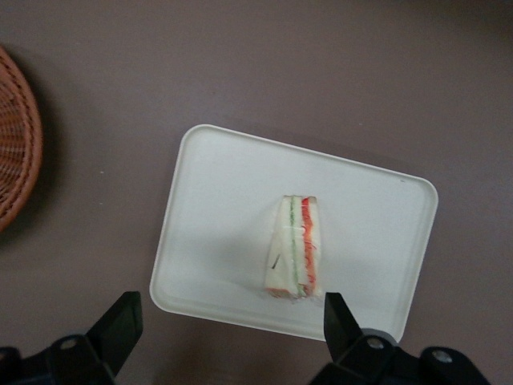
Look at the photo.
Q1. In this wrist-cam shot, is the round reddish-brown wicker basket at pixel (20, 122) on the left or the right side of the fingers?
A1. left

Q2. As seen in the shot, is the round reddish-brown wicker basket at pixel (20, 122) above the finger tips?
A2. yes

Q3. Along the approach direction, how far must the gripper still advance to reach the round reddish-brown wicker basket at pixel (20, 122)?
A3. around 10.0 inches

